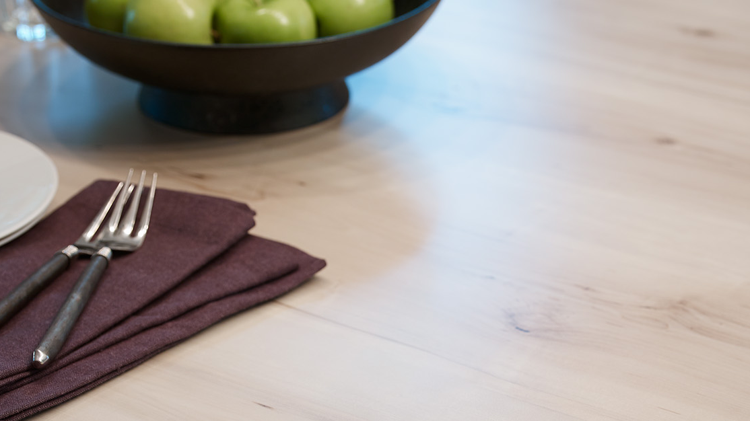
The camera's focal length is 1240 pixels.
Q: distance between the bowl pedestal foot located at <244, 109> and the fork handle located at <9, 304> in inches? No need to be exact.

13 inches or so.

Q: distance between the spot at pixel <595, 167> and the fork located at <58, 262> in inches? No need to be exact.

17 inches or so.

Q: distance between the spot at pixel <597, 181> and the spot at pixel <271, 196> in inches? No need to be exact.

10 inches or so.

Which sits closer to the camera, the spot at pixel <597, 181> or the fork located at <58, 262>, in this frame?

The fork located at <58, 262>, by the look of it.

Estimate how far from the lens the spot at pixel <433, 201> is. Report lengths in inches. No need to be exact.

The depth is 37 inches.

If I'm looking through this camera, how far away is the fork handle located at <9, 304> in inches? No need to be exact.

29 inches.

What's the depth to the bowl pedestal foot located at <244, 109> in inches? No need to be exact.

I'd estimate 40 inches.

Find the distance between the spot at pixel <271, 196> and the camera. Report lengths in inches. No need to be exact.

The camera is 37 inches from the spot at pixel <271, 196>.

